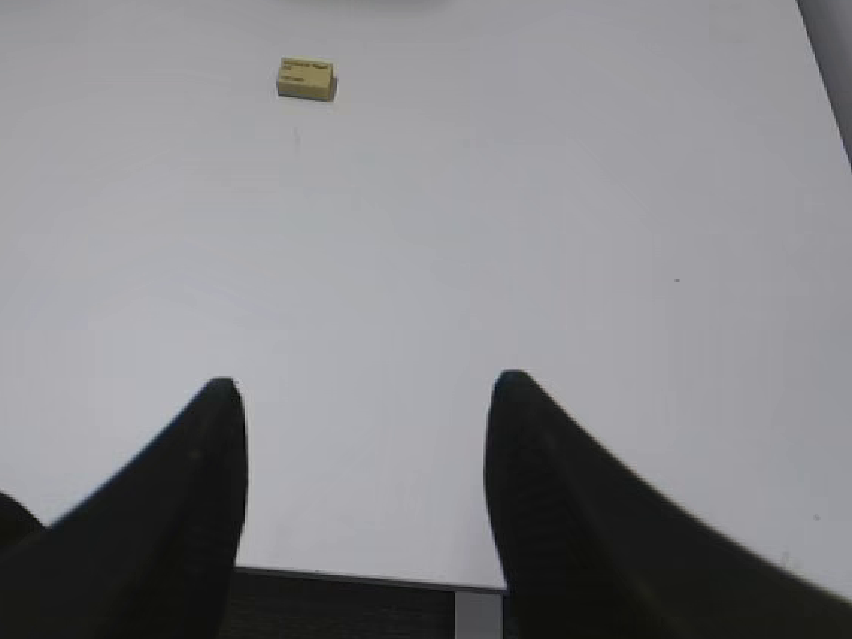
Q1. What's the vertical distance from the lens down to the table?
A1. 32.5 centimetres

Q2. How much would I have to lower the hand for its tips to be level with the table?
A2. 20.8 centimetres

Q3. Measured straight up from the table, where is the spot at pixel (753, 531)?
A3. 0.0 centimetres

